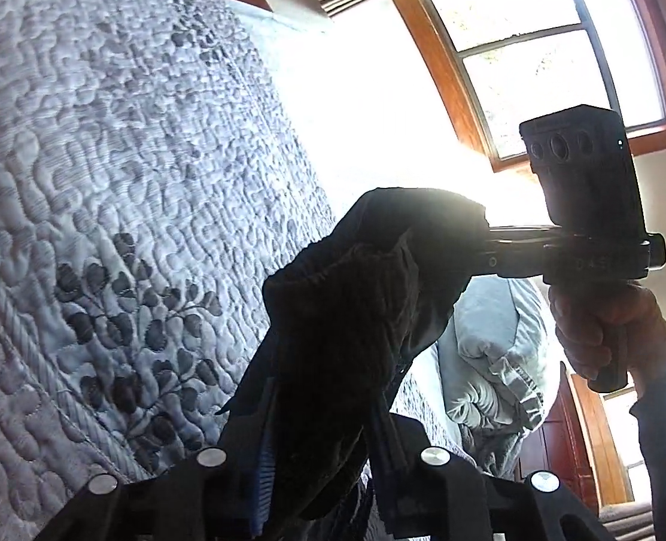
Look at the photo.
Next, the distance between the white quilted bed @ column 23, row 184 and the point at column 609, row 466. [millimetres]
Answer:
2194
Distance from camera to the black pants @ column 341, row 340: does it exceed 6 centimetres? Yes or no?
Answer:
Yes.
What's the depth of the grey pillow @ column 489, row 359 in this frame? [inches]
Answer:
45.4
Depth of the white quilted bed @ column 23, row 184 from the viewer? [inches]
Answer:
6.4
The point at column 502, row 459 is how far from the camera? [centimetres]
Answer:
116.9
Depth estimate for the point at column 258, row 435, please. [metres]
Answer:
0.084
